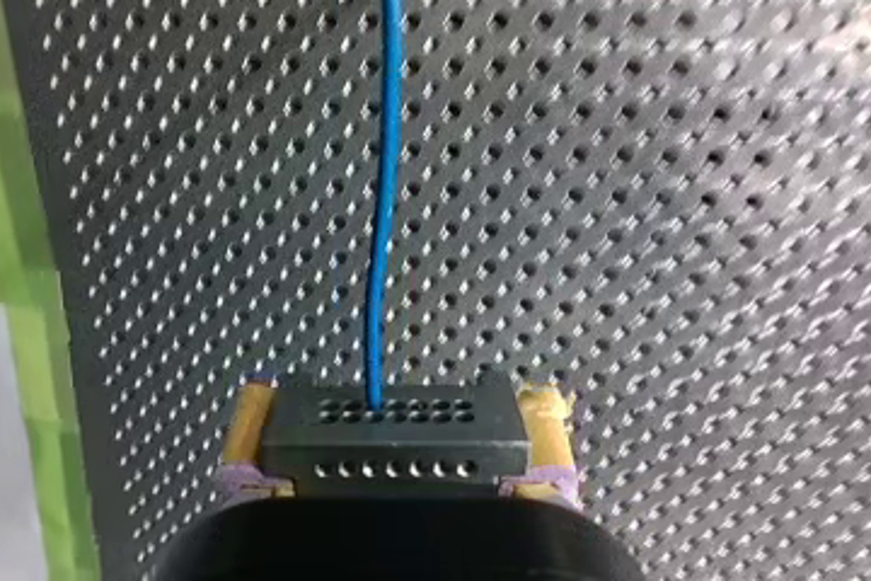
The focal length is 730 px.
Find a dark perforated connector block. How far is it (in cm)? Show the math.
Pixel: (427, 446)
Edges: (264, 434), (526, 434)
Apparent span = 526 − 264 = 262 px
Physical span ≈ 4.0 cm
Depth = focal length × physical span / apparent span = 730 × 4.0 / 262 = 11.1 cm
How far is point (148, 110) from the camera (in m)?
0.383
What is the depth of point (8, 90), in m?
0.394
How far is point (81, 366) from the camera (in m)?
0.456
